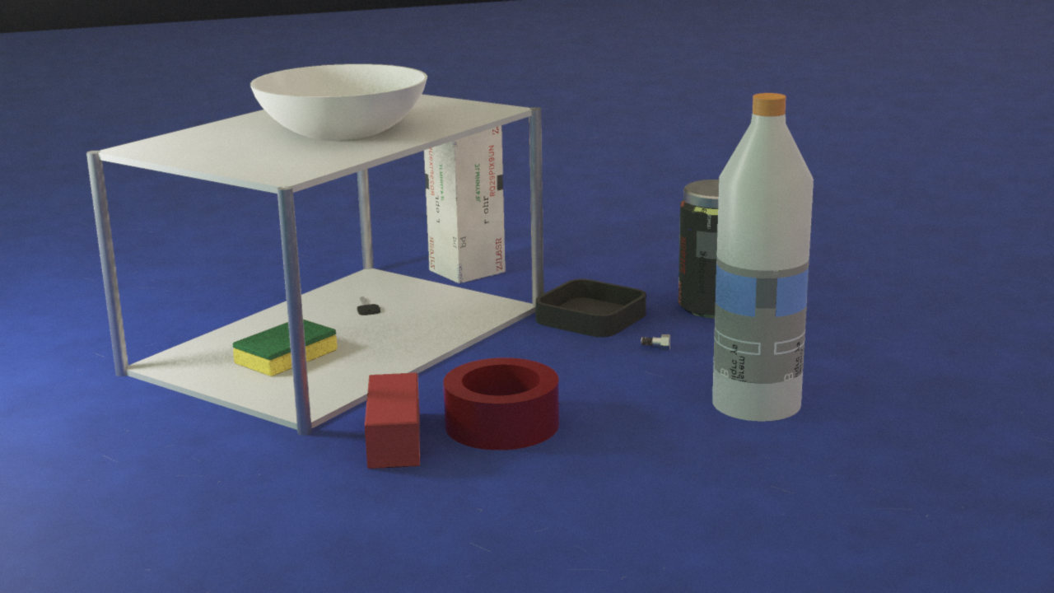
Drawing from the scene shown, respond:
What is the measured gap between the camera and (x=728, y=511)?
1149 mm

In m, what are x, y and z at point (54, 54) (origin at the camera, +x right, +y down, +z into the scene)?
(-1.213, -0.621, 3.467)

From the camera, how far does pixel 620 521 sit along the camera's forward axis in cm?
113.7

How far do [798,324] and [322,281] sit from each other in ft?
2.253

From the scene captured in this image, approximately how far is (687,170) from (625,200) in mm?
213

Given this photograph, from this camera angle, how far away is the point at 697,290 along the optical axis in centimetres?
157.7

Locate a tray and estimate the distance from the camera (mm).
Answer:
(590, 307), 1619 mm

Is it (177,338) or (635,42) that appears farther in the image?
(635,42)

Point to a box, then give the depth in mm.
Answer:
(466, 207), 1694 mm

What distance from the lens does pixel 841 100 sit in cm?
275.0

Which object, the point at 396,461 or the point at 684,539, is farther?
the point at 396,461

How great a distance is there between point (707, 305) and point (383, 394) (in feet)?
1.515

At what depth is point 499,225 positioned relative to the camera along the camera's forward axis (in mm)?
1733

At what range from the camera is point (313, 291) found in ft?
5.522

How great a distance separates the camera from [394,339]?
1.522m

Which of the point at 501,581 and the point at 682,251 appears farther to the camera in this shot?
the point at 682,251

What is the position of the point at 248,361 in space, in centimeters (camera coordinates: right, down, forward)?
(-29.8, 6.9, 144.4)

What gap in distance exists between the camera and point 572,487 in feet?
3.920

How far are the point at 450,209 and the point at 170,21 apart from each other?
2567 millimetres
